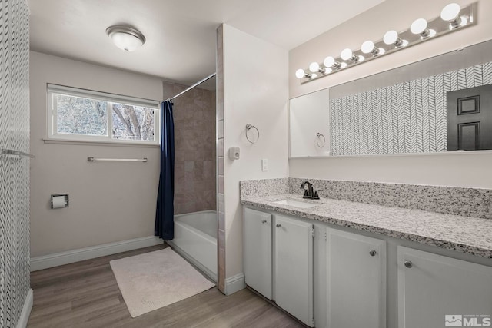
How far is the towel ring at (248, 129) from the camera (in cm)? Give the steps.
Edges: (250, 124), (250, 143)
Physical span ≈ 18.3 cm
Span in pixels = 143 - 124 = 19 px
Focal length ≈ 230 px
Distance = focal length * physical span / span in pixels = 230 * 18.3 / 19 = 221.5 cm
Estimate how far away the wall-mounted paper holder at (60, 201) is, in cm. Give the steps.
Edges: (50, 201), (69, 201)
Physical span ≈ 20.8 cm
Span in pixels = 69 - 50 = 19 px
Distance = focal length * physical span / span in pixels = 230 * 20.8 / 19 = 251.8 cm
